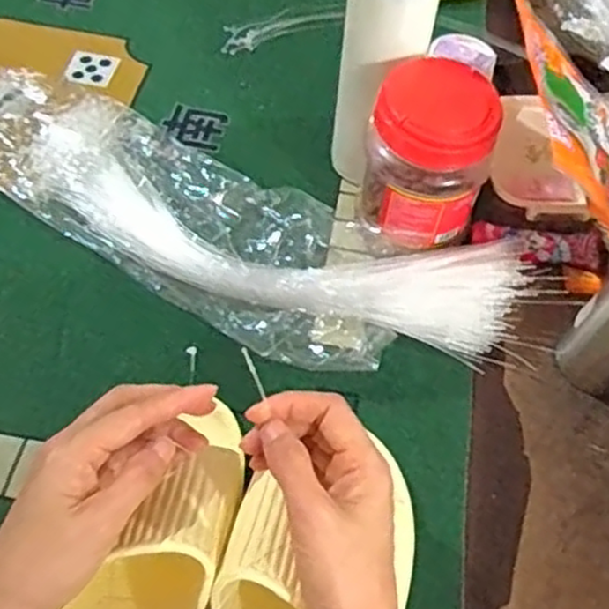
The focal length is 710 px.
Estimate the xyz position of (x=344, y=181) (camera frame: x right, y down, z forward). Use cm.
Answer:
(3.5, -10.8, 62.0)

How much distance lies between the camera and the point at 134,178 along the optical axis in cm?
56.4

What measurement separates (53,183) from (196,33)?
9.41 inches

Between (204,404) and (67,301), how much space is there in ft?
0.645

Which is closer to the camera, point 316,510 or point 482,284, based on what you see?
point 316,510

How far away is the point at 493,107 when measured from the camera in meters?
0.476

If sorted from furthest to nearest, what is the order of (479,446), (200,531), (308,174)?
(308,174) > (479,446) > (200,531)

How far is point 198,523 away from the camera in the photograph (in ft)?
1.262

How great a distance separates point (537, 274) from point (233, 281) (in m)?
0.229

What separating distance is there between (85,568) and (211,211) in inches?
11.76

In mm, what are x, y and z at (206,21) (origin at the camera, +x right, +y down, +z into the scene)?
(-98, -283, 716)

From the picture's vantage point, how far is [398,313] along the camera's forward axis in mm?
519

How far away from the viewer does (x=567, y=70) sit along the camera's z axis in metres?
0.533

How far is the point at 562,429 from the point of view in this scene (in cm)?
49.9

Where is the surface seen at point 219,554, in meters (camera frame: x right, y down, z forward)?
(-0.046, 0.135, 0.383)

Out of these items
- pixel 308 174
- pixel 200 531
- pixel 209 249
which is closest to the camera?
pixel 200 531

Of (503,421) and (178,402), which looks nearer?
(178,402)

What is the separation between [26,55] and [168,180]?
0.222 metres

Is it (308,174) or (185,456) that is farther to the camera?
(308,174)

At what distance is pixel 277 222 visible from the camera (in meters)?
0.534

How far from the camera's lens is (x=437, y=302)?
1.711 ft

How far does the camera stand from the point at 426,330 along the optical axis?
1.702 feet

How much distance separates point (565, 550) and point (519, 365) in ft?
0.441
